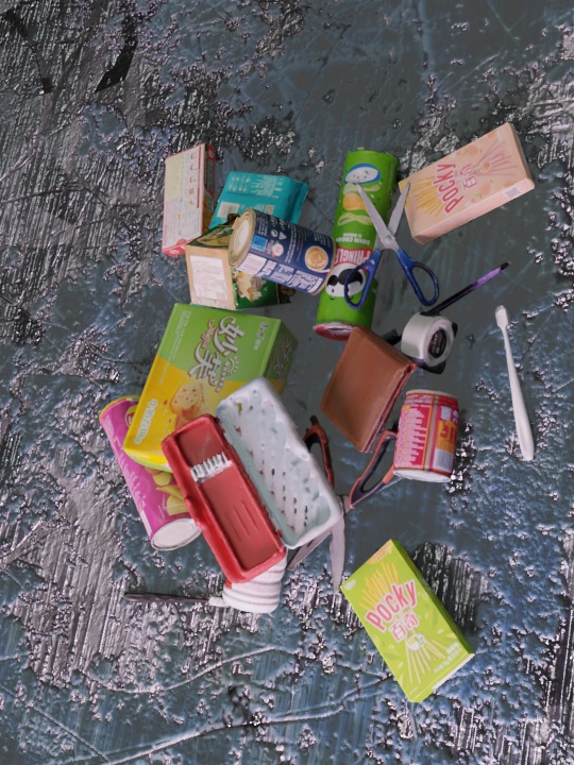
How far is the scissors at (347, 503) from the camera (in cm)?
115.4
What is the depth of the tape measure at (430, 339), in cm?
111.6
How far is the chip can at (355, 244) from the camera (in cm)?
120.2
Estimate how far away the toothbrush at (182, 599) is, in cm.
124.6
